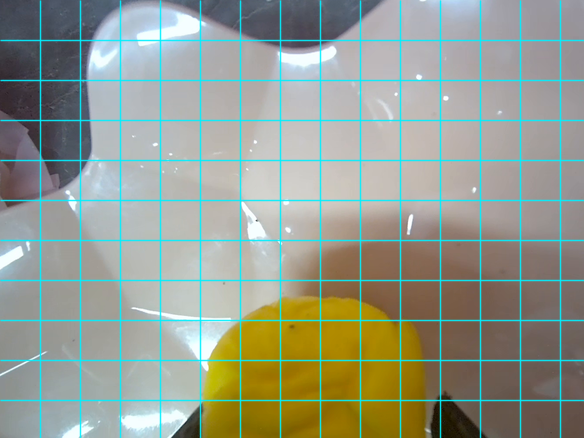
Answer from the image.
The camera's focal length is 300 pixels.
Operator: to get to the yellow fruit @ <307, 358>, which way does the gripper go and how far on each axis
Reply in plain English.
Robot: The end effector reaches the yellow fruit @ <307, 358> with its fingertips after moving 0.3cm left, 3.1cm up and 0.6cm back.
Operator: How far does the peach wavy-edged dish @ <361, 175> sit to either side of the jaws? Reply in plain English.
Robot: Laterally, the peach wavy-edged dish @ <361, 175> lies away from the gripper tips by 1.4cm right.
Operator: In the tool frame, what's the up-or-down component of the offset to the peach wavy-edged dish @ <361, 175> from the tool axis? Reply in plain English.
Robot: In tool coordinates, the vertical delta from the gripper's pointing axis to the peach wavy-edged dish @ <361, 175> is 6.4cm up.
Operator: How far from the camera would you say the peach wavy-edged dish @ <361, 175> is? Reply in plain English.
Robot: The depth at the peach wavy-edged dish @ <361, 175> is 9.6cm.
